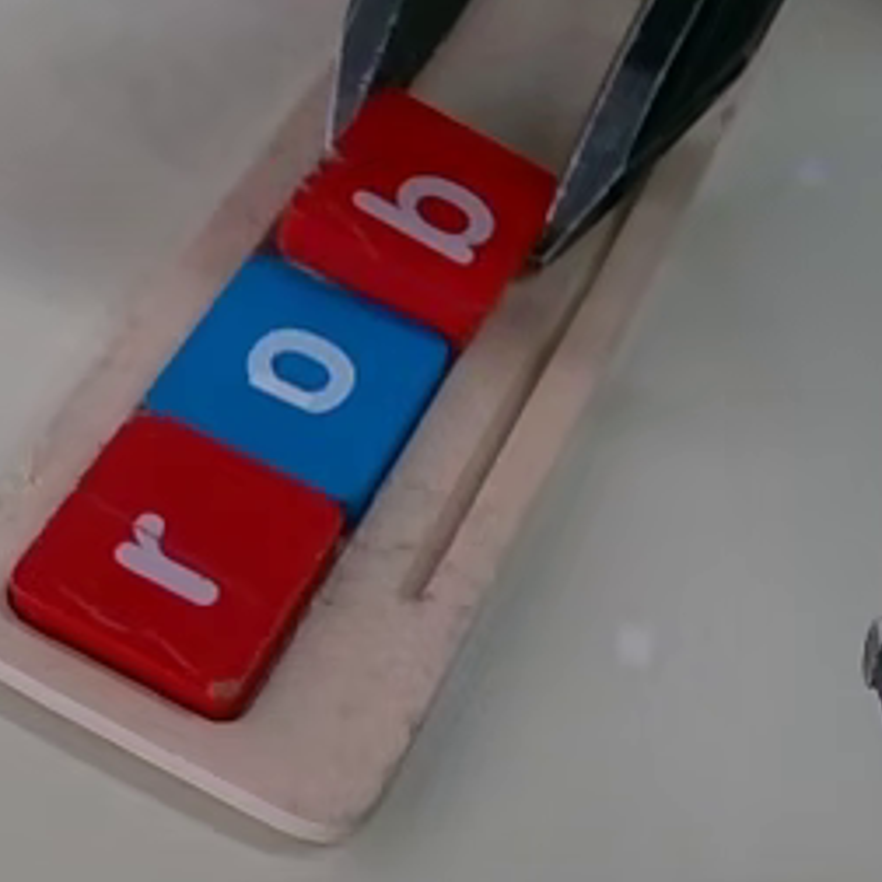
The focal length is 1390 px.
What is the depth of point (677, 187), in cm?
21.4
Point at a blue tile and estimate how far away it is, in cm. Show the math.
Location: (295, 372)
Opposite edges: (204, 323), (407, 434)
Span in the image = √((407 − 204)² + (434 − 323)²) = 231 px
Physical span ≈ 3.1 cm
Distance = focal length × physical span / span in the image = 1390 × 3.1 / 231 = 18.7 cm
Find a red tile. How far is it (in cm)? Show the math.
Location: (187, 554)
Opposite edges: (66, 502), (295, 622)
Span in the image = √((295 − 66)² + (622 − 502)²) = 259 px
Physical span ≈ 3.1 cm
Distance = focal length × physical span / span in the image = 1390 × 3.1 / 259 = 16.6 cm
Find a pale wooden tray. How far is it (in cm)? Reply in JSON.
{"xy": [313, 757], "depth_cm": 16.3}
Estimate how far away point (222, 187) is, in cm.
20.7
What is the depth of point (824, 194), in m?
0.217
